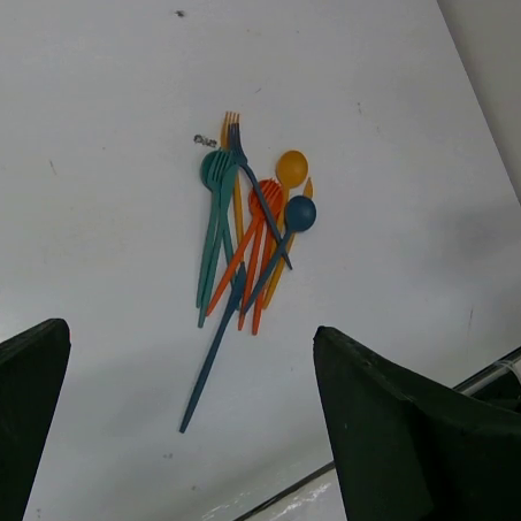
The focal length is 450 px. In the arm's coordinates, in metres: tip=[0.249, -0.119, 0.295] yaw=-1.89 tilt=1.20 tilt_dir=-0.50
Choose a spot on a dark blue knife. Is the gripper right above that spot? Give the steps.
Dark blue knife: pixel (205, 369)
Where the gripper would land: (67, 379)
Error right in the picture ≈ 0.133 m
Error up in the picture ≈ 0.013 m
Picture right, in the arm's axes = (cos(yaw), sin(yaw)) = (cos(-1.89), sin(-1.89)) = (-0.314, -0.949)
Picture up, in the arm's axes = (-sin(yaw), cos(yaw)) = (0.949, -0.314)
Move = error right × picture right + error up × picture up = 0.133 × (-0.314, -0.949) + 0.013 × (0.949, -0.314) = (-0.029, -0.130) m
Target = tip + move = (0.249, -0.119) + (-0.029, -0.130) = (0.220, -0.249) m
Distance to move = √((-0.029)² + (-0.130)²) = 0.133 m
Lined up (within 0.02 m)? 0.133 ≥ 0.02, so no
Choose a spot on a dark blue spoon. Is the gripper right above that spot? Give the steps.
Dark blue spoon: pixel (299, 213)
Where the gripper would land: (67, 379)
Error right in the picture ≈ 0.241 m
Error up in the picture ≈ 0.194 m
Picture right, in the arm's axes = (cos(yaw), sin(yaw)) = (cos(-1.89), sin(-1.89)) = (-0.314, -0.949)
Picture up, in the arm's axes = (-sin(yaw), cos(yaw)) = (0.949, -0.314)
Move = error right × picture right + error up × picture up = 0.241 × (-0.314, -0.949) + 0.194 × (0.949, -0.314) = (0.108, -0.290) m
Target = tip + move = (0.249, -0.119) + (0.108, -0.290) = (0.357, -0.409) m
Distance to move = √(0.108² + (-0.290)²) = 0.309 m
Lined up (within 0.02 m)? 0.309 ≥ 0.02, so no
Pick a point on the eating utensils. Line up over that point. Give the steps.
Eating utensils: pixel (247, 236)
Where the gripper would land: (67, 379)
Error right in the picture ≈ 0.176 m
Error up in the picture ≈ 0.158 m
Picture right, in the arm's axes = (cos(yaw), sin(yaw)) = (cos(-1.89), sin(-1.89)) = (-0.314, -0.949)
Picture up, in the arm's axes = (-sin(yaw), cos(yaw)) = (0.949, -0.314)
Move = error right × picture right + error up × picture up = 0.176 × (-0.314, -0.949) + 0.158 × (0.949, -0.314) = (0.095, -0.217) m
Target = tip + move = (0.249, -0.119) + (0.095, -0.217) = (0.344, -0.336) m
Distance to move = √(0.095² + (-0.217)²) = 0.237 m
Already lined up (within 0.02 m)? 0.237 ≥ 0.02, so no
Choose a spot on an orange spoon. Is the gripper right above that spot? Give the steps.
Orange spoon: pixel (291, 169)
Where the gripper would land: (67, 379)
Error right in the picture ≈ 0.236 m
Error up in the picture ≈ 0.253 m
Picture right, in the arm's axes = (cos(yaw), sin(yaw)) = (cos(-1.89), sin(-1.89)) = (-0.314, -0.949)
Picture up, in the arm's axes = (-sin(yaw), cos(yaw)) = (0.949, -0.314)
Move = error right × picture right + error up × picture up = 0.236 × (-0.314, -0.949) + 0.253 × (0.949, -0.314) = (0.166, -0.303) m
Target = tip + move = (0.249, -0.119) + (0.166, -0.303) = (0.415, -0.422) m
Distance to move = √(0.166² + (-0.303)²) = 0.345 m
Lined up (within 0.02 m)? 0.345 ≥ 0.02, so no
